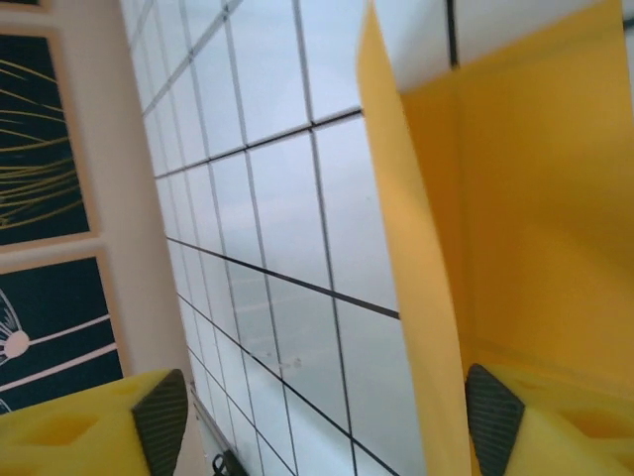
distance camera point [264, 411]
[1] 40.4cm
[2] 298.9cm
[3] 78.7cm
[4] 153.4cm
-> 1
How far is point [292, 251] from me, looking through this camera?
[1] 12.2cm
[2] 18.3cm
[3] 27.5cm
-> 3
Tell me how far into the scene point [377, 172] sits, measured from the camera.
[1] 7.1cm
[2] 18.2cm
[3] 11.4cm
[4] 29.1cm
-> 2
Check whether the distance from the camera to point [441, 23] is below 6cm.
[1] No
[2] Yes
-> 1
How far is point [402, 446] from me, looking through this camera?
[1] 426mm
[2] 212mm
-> 2
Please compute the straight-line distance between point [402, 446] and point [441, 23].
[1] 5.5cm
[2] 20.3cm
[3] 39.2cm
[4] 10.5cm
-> 2
